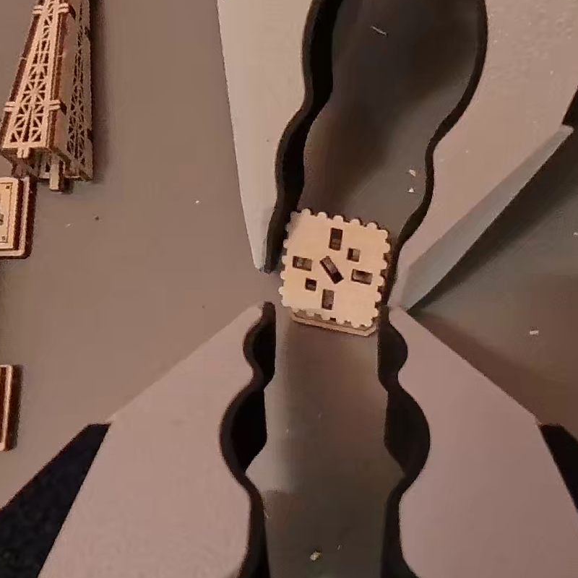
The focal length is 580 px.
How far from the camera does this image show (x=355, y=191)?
0.572ft

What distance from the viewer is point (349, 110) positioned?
0.596ft

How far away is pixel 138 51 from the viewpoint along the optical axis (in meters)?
0.201

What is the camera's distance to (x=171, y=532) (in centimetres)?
7.4
